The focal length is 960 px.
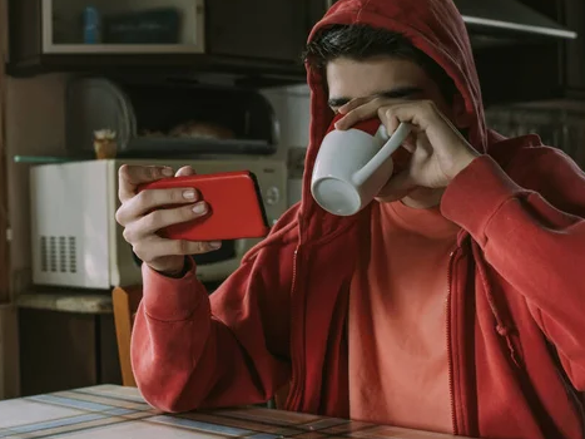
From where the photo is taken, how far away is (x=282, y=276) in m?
1.34

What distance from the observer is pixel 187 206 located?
1.05 meters

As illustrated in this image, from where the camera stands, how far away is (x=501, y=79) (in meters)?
3.52

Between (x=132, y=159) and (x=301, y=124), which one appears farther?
(x=301, y=124)

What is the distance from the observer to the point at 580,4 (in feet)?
11.4

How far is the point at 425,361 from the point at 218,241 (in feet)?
1.06

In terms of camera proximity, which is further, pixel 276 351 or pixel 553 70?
pixel 553 70

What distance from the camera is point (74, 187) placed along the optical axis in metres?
2.38

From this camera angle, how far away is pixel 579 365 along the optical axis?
106cm

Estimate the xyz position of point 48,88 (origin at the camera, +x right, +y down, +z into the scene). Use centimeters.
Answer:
(-66, -35, 258)

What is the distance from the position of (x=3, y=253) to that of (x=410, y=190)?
5.40ft

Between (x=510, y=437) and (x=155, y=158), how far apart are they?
1.61 meters

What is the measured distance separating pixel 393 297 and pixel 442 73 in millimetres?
302

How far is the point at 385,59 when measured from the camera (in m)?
1.19

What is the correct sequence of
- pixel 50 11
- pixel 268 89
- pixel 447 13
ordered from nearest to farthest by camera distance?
1. pixel 447 13
2. pixel 50 11
3. pixel 268 89

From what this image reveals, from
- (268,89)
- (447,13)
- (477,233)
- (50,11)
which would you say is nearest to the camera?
(477,233)

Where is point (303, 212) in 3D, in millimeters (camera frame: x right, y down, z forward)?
(15, -9, 1317)

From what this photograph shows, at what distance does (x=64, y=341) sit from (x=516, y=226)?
5.33 feet

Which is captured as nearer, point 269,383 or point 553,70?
point 269,383

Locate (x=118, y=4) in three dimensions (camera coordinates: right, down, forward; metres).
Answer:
(-0.47, -0.58, 2.60)

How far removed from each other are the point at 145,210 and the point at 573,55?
2.71 metres

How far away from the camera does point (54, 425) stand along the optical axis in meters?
1.13

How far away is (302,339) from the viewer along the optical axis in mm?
1280
